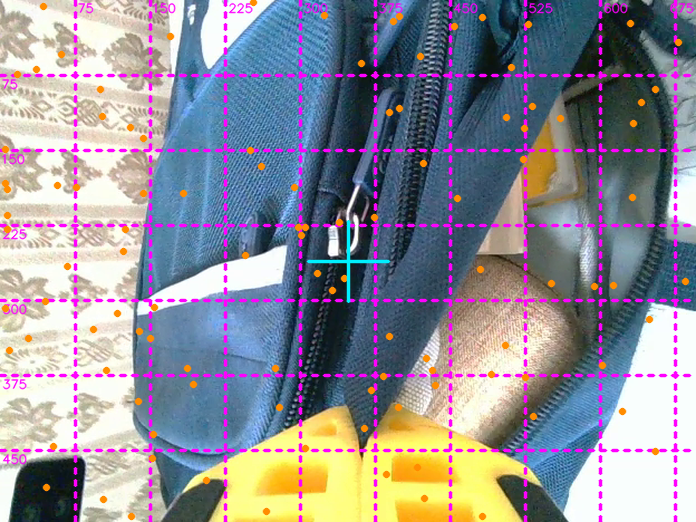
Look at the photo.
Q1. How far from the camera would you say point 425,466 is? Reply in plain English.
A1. About 7.2 cm.

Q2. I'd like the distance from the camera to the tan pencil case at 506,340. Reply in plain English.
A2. Roughly 12.9 cm from the viewpoint.

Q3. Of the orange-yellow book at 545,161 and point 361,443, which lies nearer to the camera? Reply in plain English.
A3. Point 361,443 is closer to the camera.

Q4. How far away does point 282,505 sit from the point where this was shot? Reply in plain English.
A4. That's 5.8 cm.

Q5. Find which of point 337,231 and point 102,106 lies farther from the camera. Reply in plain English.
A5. Probably point 102,106.

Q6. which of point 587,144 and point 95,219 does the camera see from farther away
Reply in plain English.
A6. Point 95,219 is the more distant one.

